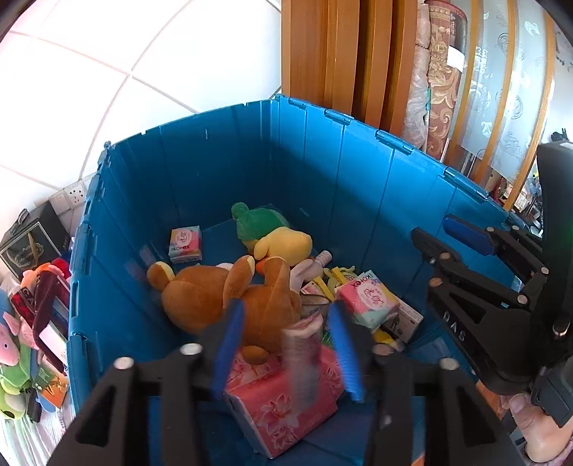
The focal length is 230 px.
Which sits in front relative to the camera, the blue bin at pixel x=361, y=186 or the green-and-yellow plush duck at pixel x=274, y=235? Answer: the blue bin
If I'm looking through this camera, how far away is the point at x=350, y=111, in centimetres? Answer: 63.6 centimetres
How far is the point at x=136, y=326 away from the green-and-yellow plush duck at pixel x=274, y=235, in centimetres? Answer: 29.6 centimetres
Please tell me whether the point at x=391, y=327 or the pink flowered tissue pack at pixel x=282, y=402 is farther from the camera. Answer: the point at x=391, y=327
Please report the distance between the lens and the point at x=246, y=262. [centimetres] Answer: 24.1 centimetres
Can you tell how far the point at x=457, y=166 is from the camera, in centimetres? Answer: 99.4 centimetres
